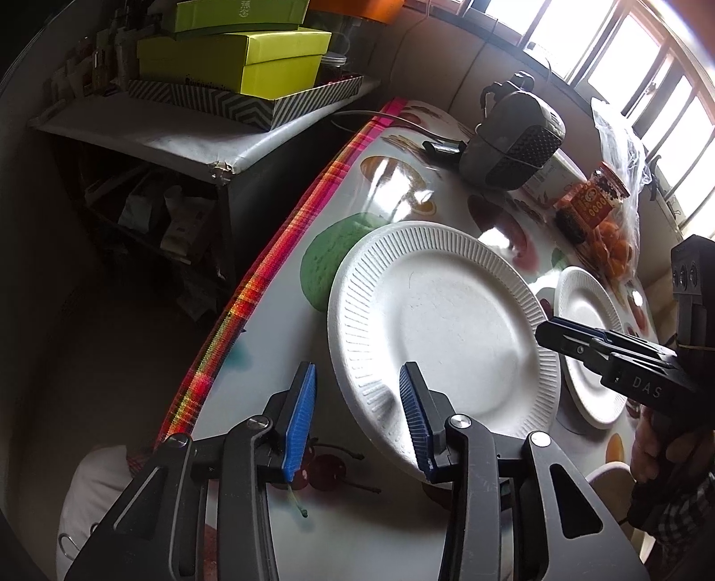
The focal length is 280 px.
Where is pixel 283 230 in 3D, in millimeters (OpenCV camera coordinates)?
(-47, -45, 171)

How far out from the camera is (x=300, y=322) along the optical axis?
0.463 ft

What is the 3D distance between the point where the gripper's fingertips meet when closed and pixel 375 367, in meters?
0.01

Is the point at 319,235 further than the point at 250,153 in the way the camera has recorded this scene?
No

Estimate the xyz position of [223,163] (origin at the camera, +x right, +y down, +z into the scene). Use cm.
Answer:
(-11.2, -11.6, 19.3)

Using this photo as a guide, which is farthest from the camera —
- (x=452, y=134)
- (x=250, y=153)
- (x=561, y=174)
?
(x=452, y=134)

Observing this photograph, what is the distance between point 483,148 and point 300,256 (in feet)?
0.71

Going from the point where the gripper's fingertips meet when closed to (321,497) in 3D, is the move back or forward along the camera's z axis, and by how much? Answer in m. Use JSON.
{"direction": "back", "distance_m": 0.029}

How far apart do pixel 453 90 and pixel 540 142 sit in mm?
359

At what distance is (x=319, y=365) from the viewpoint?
13.3 centimetres

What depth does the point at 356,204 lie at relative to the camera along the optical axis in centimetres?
19.6

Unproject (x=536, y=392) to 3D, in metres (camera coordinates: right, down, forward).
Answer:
(0.122, 0.062, 0.149)

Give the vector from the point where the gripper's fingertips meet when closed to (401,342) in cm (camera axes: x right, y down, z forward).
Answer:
(2.5, -1.2, 1.4)

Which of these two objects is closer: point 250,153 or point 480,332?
point 480,332

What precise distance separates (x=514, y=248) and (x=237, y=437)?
275 mm

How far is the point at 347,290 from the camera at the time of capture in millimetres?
135

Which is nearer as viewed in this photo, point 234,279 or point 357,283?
point 357,283

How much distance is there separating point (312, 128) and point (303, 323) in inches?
11.79

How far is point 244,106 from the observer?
212 mm

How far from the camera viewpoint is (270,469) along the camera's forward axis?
0.206ft

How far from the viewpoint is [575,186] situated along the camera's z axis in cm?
28.3

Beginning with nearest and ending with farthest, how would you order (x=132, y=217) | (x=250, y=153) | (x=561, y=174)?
(x=250, y=153)
(x=561, y=174)
(x=132, y=217)

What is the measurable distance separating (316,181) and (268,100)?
10.9cm

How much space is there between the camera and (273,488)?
9.8 centimetres

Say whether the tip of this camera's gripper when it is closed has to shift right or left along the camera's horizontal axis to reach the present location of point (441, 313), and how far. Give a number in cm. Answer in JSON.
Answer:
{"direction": "right", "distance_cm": 5.2}

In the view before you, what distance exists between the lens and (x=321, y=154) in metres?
0.41

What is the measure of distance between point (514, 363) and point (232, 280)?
0.39m
